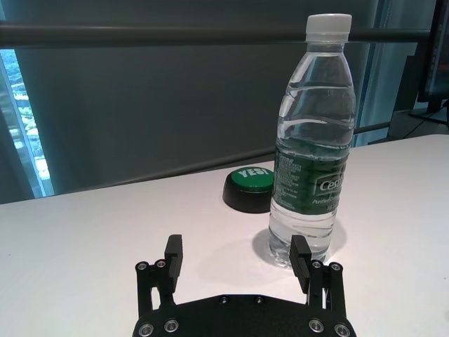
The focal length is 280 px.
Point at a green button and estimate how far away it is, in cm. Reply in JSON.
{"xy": [251, 179], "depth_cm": 35.9}
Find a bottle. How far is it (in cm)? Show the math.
Location: (316, 122)
Edge pixels: (277, 136), (350, 143)
Size in pixels = sqrt((350 - 277)^2 + (143 - 136)^2) = 73 px
Physical size: about 5.7 cm
Depth = focal length * physical size / size in pixels = 280 * 5.7 / 73 = 21.9 cm
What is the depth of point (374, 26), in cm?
109.4
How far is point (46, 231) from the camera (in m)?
0.319
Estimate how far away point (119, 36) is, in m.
0.527
